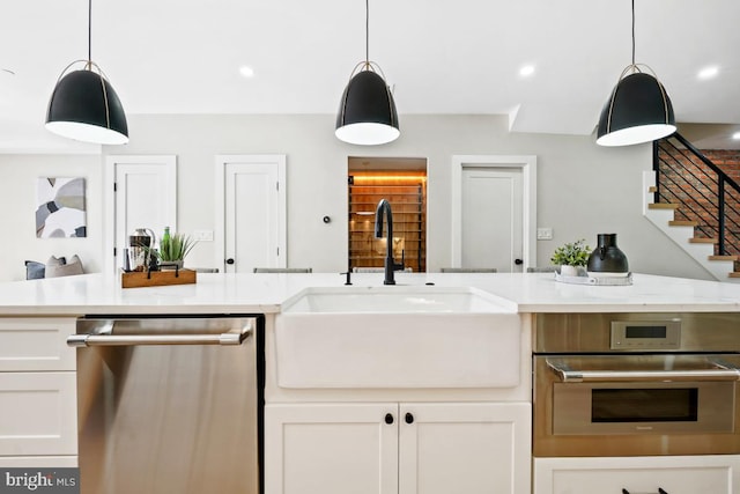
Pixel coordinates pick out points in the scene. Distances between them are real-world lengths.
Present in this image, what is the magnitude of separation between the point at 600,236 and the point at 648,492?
0.95 meters

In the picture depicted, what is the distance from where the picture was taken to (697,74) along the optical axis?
3.22m

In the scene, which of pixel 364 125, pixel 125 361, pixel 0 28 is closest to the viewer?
pixel 125 361

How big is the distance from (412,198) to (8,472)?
5.59 metres

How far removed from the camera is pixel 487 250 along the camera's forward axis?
13.2 ft

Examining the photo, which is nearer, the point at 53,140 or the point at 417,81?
the point at 417,81

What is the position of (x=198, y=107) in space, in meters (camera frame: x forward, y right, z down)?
(3.72, -1.92, -1.56)

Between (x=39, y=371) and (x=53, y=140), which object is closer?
(x=39, y=371)

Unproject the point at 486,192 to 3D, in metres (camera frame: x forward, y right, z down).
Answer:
(4.04, 1.41, -0.66)

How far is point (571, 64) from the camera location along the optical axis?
3.12 meters

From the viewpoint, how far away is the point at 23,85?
328 centimetres

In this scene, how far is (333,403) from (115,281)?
125 centimetres

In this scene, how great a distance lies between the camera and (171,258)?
63.1 inches

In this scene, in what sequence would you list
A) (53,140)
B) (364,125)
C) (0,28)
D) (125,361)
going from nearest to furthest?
(125,361)
(364,125)
(0,28)
(53,140)

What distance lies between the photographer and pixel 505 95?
139 inches

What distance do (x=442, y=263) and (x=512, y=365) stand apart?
300 centimetres

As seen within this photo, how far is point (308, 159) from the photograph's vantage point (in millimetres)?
3910

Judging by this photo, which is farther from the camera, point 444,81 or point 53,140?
point 53,140

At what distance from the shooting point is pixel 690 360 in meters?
0.98

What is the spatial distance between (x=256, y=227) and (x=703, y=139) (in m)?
6.40

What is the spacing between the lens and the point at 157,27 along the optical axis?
9.10ft

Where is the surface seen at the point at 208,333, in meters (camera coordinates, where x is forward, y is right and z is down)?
(0.97, -0.47, 0.25)

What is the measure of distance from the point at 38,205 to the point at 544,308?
6.91 meters
